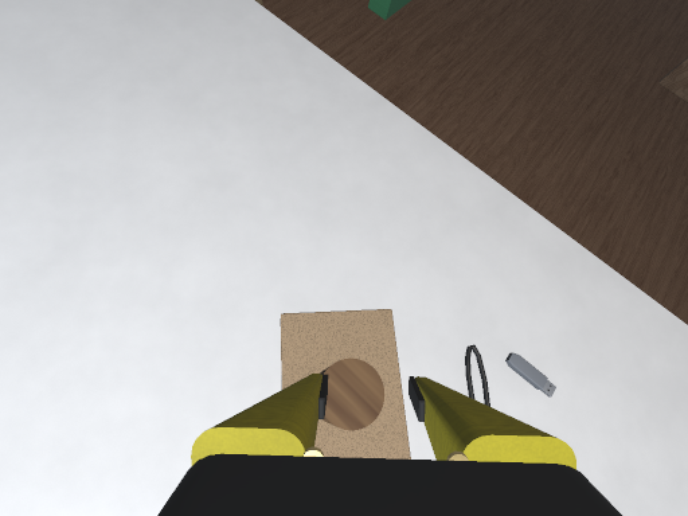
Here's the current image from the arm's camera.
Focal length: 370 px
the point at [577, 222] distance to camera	1575 millimeters
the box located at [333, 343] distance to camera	311 millimeters
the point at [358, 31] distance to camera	1777 millimeters
